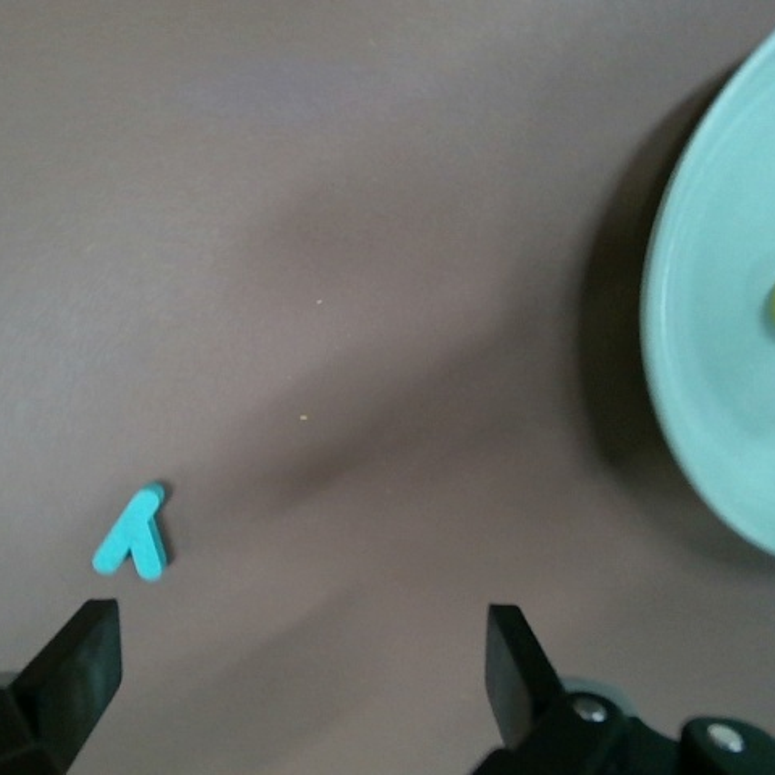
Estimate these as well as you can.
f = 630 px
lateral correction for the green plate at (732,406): right
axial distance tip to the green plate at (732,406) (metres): 0.059
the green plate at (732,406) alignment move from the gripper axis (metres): 0.146 to the right and 0.047 up
